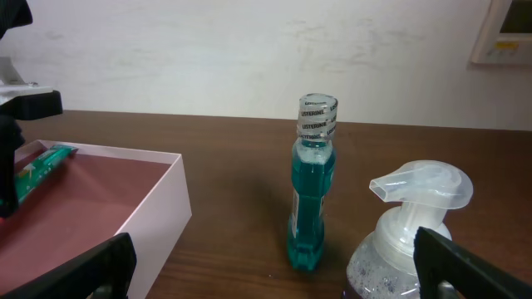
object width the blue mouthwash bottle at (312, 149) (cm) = 3
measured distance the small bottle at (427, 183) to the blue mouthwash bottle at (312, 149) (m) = 0.09
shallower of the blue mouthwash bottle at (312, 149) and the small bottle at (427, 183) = small bottle
